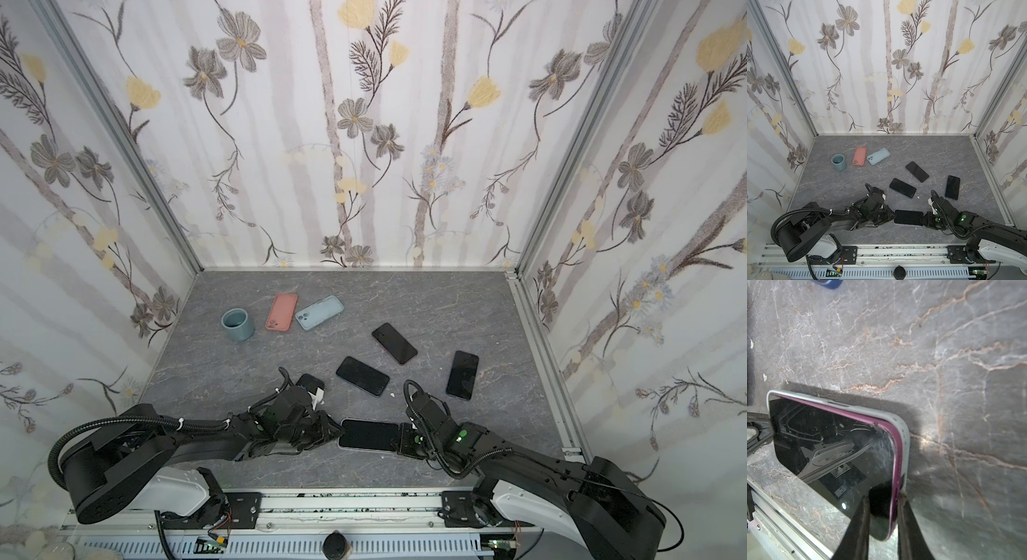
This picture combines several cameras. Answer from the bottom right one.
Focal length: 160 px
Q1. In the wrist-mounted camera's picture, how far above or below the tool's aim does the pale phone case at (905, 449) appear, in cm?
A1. up: 3.1 cm

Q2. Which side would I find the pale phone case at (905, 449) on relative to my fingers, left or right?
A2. right

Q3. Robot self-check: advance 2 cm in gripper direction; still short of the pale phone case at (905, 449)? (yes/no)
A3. no

